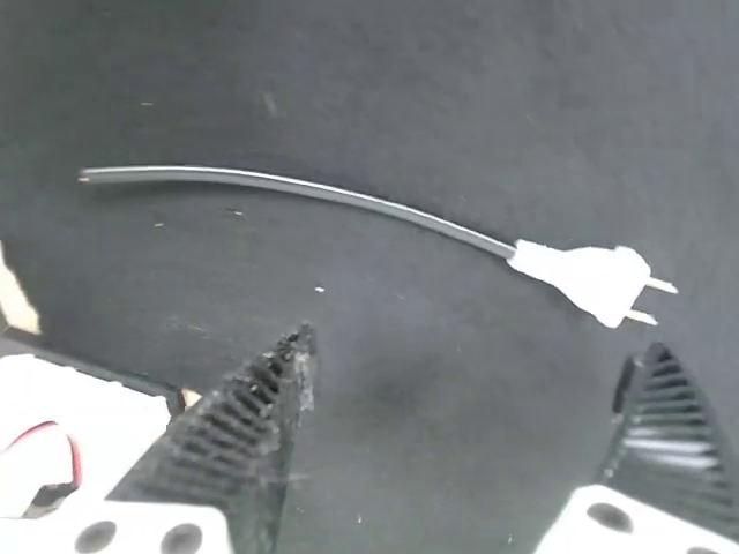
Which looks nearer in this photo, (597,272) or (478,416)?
(597,272)

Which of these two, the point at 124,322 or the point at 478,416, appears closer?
the point at 124,322

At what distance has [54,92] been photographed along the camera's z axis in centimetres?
14.6

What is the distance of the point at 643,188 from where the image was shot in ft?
0.56

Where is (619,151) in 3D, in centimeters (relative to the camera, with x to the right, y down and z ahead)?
(8.0, -3.7, 16.6)

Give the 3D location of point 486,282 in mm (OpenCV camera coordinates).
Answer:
(42, 4, 179)

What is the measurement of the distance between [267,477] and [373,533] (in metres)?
0.15

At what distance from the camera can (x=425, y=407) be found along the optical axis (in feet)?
0.65

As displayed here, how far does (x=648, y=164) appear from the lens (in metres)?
0.17

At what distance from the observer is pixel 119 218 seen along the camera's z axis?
16.1cm

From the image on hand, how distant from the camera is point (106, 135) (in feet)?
0.50

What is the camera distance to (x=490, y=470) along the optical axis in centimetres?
21.2

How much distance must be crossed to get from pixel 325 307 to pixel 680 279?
12.5 centimetres

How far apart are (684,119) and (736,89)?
0.059ft

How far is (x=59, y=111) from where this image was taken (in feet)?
0.49

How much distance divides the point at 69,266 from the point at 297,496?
0.398 feet

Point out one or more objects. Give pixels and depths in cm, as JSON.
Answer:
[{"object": "black bench", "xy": [381, 69], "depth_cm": 15.0}]

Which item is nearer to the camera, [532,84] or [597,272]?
[532,84]
